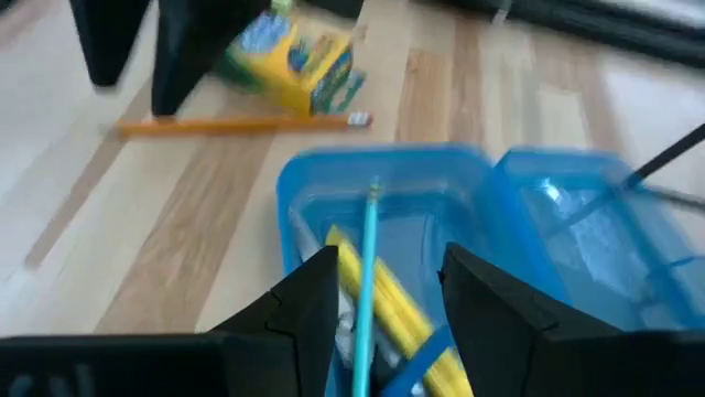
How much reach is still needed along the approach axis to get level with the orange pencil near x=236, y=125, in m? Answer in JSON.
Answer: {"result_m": 0.168}
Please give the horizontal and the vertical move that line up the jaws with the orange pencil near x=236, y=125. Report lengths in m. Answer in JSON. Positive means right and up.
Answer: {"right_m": -0.099, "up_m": 0.015}
